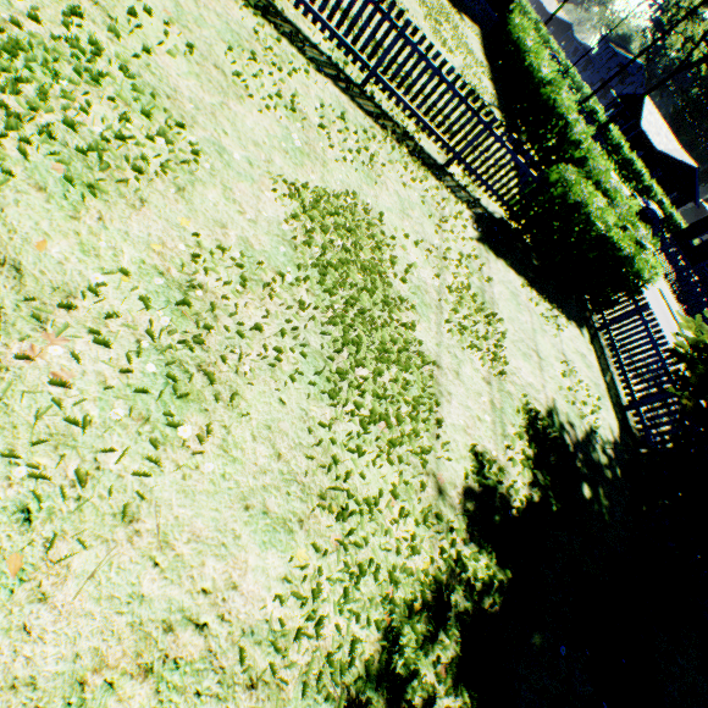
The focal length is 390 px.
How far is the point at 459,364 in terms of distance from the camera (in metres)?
5.56

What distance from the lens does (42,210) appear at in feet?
9.17

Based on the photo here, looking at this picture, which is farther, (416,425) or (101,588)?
(416,425)

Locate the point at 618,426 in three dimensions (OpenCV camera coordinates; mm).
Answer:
(5673, 1549, 8572)

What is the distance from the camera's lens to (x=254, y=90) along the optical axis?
525 centimetres

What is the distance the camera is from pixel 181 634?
2319mm

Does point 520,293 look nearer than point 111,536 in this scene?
No

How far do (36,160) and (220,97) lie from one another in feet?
8.51

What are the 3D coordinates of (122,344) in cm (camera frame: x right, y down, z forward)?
(-166, -7, 277)

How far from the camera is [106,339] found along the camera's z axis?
272 cm

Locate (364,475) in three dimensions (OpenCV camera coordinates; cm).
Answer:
(9, 110, 360)

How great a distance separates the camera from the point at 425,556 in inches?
146

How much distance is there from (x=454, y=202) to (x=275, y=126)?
444 centimetres

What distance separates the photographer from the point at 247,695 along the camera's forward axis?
2.40 metres

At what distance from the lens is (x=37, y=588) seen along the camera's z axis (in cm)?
201

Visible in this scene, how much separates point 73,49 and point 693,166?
7175cm

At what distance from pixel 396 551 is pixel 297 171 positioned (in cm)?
457

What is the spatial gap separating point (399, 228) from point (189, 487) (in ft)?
16.2

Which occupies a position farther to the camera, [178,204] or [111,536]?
[178,204]

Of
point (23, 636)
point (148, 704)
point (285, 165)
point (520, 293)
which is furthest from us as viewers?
point (520, 293)

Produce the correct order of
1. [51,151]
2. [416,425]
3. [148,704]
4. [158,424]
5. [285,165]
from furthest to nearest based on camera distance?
[285,165] → [416,425] → [51,151] → [158,424] → [148,704]

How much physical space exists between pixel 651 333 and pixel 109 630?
38.2 feet

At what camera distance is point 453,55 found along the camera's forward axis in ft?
50.5
